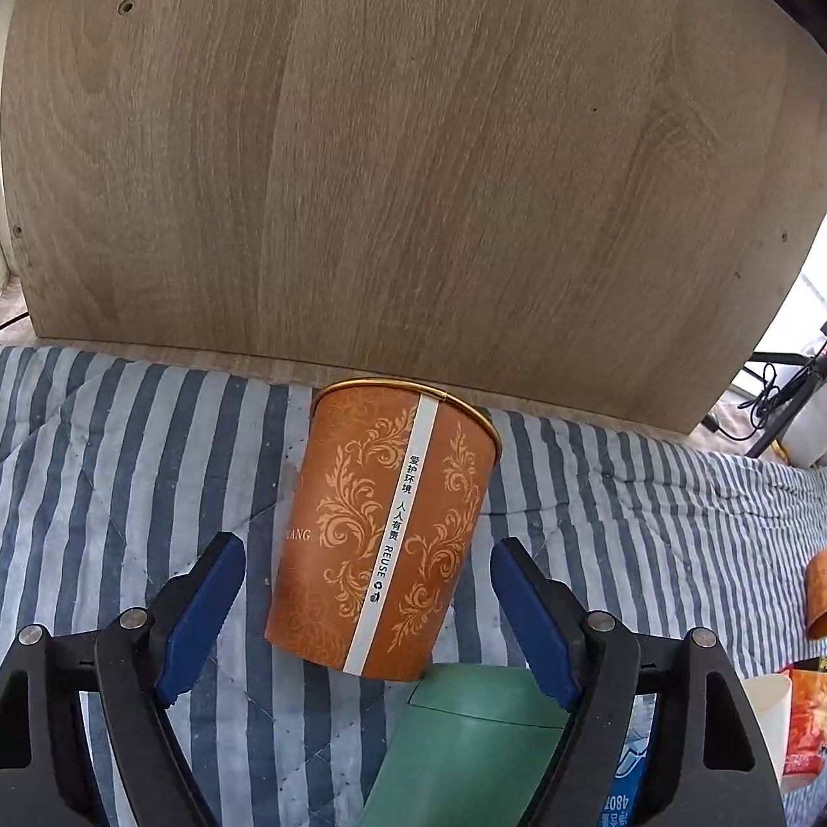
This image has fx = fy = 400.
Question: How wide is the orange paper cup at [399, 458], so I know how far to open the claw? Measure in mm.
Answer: about 56 mm

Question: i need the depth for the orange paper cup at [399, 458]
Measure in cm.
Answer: about 11.1 cm

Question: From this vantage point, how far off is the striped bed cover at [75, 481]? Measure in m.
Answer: about 0.184 m

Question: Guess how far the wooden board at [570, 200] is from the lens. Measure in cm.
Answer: about 18.5 cm

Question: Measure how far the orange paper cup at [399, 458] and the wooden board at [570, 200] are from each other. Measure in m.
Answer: about 0.199 m

